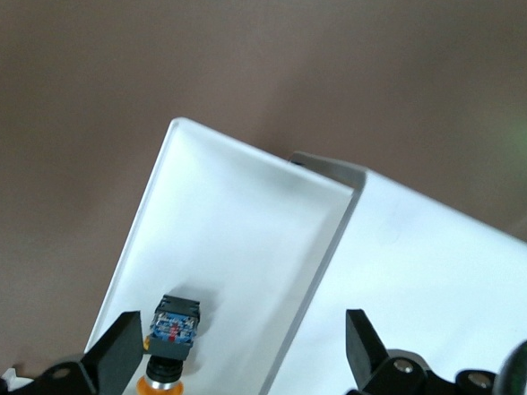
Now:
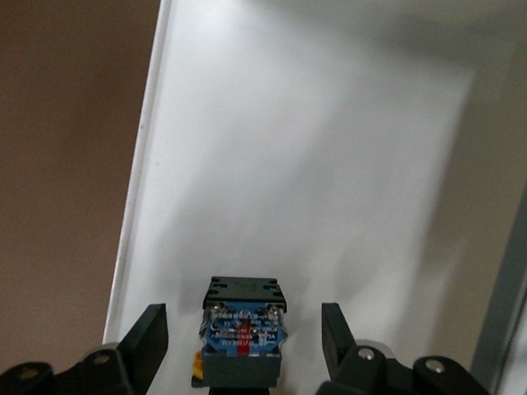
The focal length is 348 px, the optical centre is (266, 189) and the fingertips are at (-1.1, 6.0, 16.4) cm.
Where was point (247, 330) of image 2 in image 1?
[175, 329]
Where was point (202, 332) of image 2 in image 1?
[151, 326]
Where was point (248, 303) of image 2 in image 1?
[178, 314]
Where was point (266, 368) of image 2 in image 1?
[182, 350]
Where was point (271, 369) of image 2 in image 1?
[184, 351]
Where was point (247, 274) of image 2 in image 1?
[184, 296]
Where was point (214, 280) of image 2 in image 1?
[164, 297]
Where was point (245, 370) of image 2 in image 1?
[171, 349]
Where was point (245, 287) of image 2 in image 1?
[179, 305]
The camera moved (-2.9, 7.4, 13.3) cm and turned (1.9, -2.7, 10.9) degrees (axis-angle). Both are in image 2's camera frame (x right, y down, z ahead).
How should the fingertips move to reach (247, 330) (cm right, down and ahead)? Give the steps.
Same point in image 1: (175, 329)
Lens distortion: small
Corrected for the turn = (175, 329) rotated by (-1.9, 2.7, -10.9) degrees = (220, 354)
Disparity in x = 220 - 247 = -27 px
Pixels from centre = 220 - 266 = -46 px
Depth = (focal length * move right - pixels from centre * move ahead) / disparity = (348 * (-2.9) - (-46) * 13.3) / (-27) = (-1009.2 - (-611.8)) / (-27) = -397.4 / (-27) = 14.7 cm
Right of the camera = (x - centre x) * depth / focal length = (247 - 266) * 14.7 / 348 = -0.8 cm
Down from the camera = (y - centre y) * depth / focal length = (330 - 189) * 14.7 / 348 = 6.0 cm
Offset = (right, down, depth) - fingertips = (-0.8, 6.0, 14.7) - (-1.1, 6.0, 16.4) = (0.3, 0.0, -1.7) cm
Between the fingers? yes
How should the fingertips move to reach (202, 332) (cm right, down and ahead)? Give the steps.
Same point in image 1: (151, 326)
Lens distortion: small, but there's too little parallax to triangulate reliably
Depth by eye ≈ 14.5 cm
Right of the camera = (x - centre x) * depth / focal length = (202 - 266) * 14.5 / 348 = -2.7 cm
Down from the camera = (y - centre y) * depth / focal length = (332 - 189) * 14.5 / 348 = 6.0 cm
Offset = (right, down, depth) - fingertips = (-2.7, 6.0, 14.5) - (-1.1, 6.0, 16.4) = (-1.6, 0.0, -1.9) cm
Between the fingers? yes
